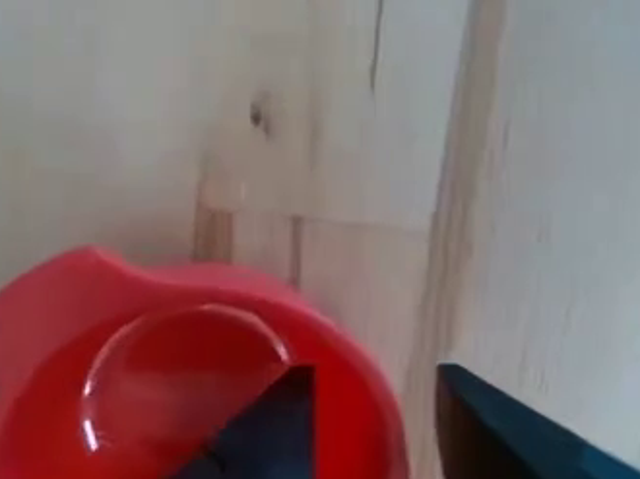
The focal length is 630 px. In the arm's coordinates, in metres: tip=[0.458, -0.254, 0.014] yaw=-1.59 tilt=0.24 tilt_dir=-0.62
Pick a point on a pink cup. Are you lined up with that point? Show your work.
Pink cup: pixel (179, 419)
Going straight down, the gripper lands at: (385, 389)
Offset right in the image ≈ -0.035 m
Offset up in the image ≈ -0.005 m
Image right, in the arm's axes = (cos(yaw), sin(yaw)) = (cos(-1.59), sin(-1.59)) = (-0.019, -1.000)
Image up, in the arm's axes = (-sin(yaw), cos(yaw)) = (1.000, -0.019)
Move = offset right × image right + offset up × image up = -0.035 × (-0.019, -1.000) + (-0.005) × (1.000, -0.019) = (-0.004, 0.035) m
New position = tip + move = (0.458, -0.254) + (-0.004, 0.035) = (0.454, -0.219) m
Distance to move = √((-0.004)² + 0.035²) = 0.035 m
Lined up (within 0.02 m)? 0.035 ≥ 0.02, so no
